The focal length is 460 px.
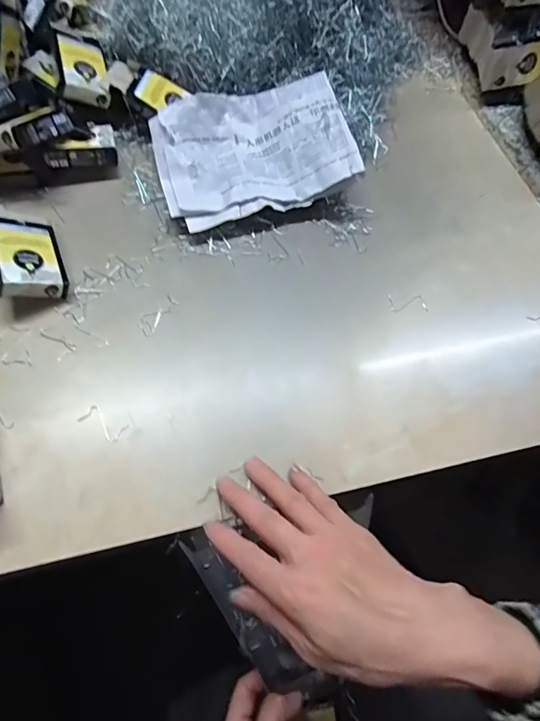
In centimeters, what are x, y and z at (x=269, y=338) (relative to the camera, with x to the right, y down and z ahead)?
(0.0, -1.9, 40.4)

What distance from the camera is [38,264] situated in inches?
15.33

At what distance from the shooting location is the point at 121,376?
375 millimetres

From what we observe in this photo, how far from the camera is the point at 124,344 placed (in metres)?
0.391

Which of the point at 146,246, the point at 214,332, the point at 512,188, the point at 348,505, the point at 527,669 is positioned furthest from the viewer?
the point at 512,188

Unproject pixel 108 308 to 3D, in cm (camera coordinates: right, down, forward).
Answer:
(-14.3, -4.6, 40.7)

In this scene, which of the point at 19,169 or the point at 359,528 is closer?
the point at 359,528

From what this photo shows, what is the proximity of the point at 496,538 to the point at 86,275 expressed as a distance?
33.66 inches

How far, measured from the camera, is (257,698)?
37.4cm

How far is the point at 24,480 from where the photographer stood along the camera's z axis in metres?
0.331

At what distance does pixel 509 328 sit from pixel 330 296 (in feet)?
0.563

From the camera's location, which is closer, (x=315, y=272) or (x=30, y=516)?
(x=30, y=516)

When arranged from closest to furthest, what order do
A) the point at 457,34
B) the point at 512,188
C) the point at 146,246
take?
the point at 146,246 → the point at 512,188 → the point at 457,34

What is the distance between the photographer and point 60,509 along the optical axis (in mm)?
322

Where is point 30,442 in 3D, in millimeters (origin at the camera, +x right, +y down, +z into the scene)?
(-179, 61, 345)

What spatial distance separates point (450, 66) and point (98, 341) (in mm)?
591

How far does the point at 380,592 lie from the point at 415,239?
33.7cm

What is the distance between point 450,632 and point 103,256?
39.7 cm

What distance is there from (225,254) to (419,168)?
25.6 centimetres

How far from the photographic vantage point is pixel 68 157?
0.453 metres

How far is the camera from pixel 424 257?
0.456 meters

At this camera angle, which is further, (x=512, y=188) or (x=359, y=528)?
(x=512, y=188)

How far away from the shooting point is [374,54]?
20.16 inches
